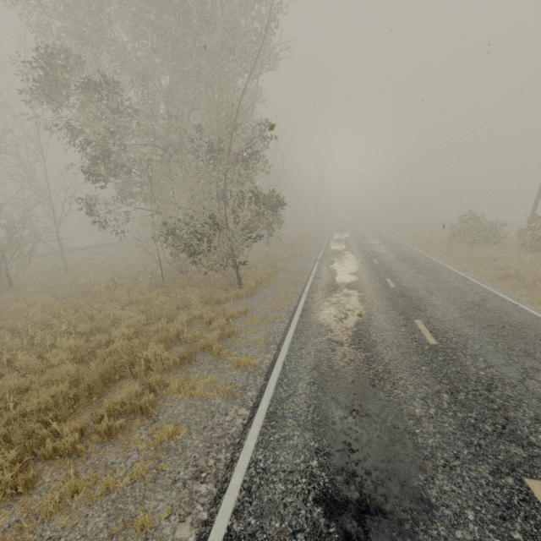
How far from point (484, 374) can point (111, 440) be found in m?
7.05

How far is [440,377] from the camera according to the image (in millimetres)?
5336

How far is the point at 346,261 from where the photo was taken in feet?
57.3

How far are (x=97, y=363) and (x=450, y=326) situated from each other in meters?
9.68

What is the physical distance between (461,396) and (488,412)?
42 centimetres

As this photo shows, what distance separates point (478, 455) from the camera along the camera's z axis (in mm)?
3668

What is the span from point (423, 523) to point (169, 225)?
13803mm

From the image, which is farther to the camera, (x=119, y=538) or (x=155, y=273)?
(x=155, y=273)

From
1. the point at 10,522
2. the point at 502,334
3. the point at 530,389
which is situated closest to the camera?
the point at 10,522

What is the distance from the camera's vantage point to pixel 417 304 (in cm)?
923

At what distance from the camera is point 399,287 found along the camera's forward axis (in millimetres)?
11219

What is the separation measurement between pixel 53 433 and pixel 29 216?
15117mm

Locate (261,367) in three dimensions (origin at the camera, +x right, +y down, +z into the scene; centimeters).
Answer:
(-21, 233, 652)

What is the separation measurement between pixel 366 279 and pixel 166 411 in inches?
406

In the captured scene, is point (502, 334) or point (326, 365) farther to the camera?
point (502, 334)

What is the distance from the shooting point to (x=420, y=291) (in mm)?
10664

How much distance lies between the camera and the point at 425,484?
3336 mm

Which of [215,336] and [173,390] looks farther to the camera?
[215,336]

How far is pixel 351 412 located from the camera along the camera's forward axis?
4.61m

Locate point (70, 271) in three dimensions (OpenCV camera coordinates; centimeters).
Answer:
(-1509, 10, 2042)

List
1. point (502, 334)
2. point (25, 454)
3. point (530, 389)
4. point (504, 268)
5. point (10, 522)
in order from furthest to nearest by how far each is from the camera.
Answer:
point (504, 268) > point (502, 334) > point (530, 389) > point (25, 454) > point (10, 522)

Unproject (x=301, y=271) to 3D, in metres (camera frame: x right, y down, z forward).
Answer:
(1.88, 0.08, 16.52)

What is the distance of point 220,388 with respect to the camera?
5.65 m
